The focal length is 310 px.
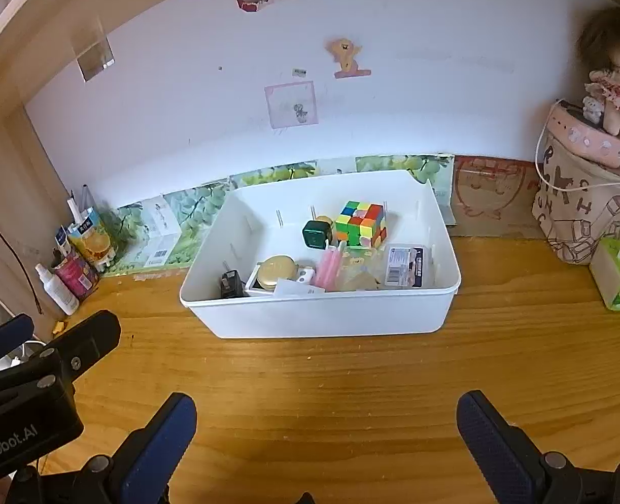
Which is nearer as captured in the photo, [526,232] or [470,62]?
[470,62]

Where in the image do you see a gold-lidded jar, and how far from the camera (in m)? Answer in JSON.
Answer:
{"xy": [276, 269], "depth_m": 0.410}

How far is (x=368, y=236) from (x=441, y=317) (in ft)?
0.522

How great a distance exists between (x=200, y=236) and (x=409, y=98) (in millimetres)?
447

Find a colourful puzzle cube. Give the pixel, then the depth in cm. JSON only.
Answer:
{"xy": [362, 222], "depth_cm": 42.7}

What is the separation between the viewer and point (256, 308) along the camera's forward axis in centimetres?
32.9

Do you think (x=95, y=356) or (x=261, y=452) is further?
(x=261, y=452)

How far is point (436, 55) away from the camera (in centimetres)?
34.9

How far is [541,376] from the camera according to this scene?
0.261 metres

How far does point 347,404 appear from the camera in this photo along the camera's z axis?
29.7 cm

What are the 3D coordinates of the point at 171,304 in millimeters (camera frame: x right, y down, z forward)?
(-226, 79, 469)

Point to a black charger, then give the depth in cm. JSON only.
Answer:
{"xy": [231, 284], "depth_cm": 41.1}

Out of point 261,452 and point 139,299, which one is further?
point 139,299

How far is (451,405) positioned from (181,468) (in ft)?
1.010

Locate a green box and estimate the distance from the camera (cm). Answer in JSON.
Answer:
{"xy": [316, 235], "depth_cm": 46.5}

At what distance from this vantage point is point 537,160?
412mm

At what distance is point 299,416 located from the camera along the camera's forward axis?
0.296 meters

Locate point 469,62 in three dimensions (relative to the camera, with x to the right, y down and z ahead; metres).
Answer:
(0.215, -0.281, 0.343)

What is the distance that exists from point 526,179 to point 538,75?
191 mm

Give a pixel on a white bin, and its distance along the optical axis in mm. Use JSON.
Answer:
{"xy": [323, 316], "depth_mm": 329}

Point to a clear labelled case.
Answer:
(406,265)

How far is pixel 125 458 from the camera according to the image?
0.061 metres

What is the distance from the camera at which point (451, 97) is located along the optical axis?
38.6 centimetres
